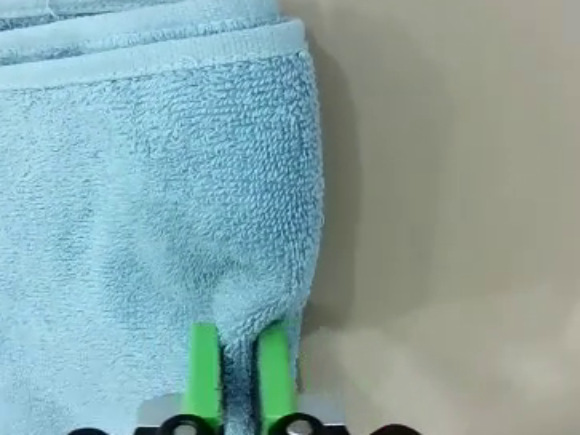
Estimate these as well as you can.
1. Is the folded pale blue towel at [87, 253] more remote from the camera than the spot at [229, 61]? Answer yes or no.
Yes.
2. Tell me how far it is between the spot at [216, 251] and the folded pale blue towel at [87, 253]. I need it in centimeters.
About 4.0 centimeters apart.
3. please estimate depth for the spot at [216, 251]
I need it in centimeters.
14.0 centimeters.
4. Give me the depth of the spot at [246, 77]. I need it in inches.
5.0 inches from the camera.
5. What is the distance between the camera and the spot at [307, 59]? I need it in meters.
Around 0.128 meters.
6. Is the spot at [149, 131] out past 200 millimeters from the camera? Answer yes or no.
No.
